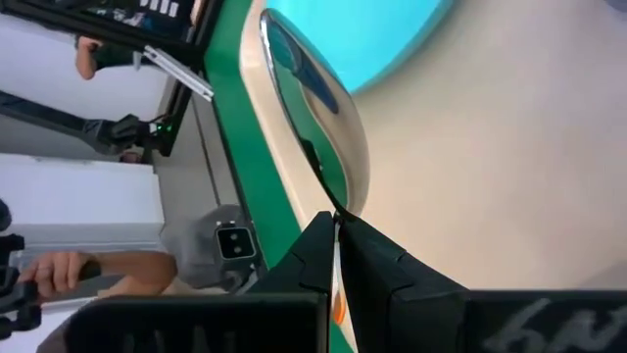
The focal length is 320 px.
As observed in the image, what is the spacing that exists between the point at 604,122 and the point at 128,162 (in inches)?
182.32

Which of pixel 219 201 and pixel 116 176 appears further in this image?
pixel 116 176

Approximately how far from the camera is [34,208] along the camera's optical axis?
3.17 meters

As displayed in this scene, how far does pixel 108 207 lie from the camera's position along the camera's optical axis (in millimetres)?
3517

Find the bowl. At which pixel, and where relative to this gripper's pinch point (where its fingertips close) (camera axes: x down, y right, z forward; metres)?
[313,108], offset (-0.037, -0.010, -0.020)

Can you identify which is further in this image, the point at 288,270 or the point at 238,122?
the point at 238,122

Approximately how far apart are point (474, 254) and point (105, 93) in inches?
165.26

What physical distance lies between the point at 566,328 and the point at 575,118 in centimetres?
16.1

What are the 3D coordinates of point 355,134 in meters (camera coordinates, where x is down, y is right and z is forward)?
(-0.013, 0.013, 0.099)

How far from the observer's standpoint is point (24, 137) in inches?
133.11

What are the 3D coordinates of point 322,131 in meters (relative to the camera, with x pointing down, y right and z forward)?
(-0.012, 0.003, 0.091)

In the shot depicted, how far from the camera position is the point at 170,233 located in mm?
876

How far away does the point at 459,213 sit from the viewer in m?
0.20

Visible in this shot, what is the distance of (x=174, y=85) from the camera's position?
714 millimetres

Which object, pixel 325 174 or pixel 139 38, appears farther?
pixel 139 38

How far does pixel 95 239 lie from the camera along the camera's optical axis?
352.5 centimetres

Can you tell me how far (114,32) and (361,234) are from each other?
24.88 inches

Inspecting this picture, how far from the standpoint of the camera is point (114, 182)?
3690 millimetres
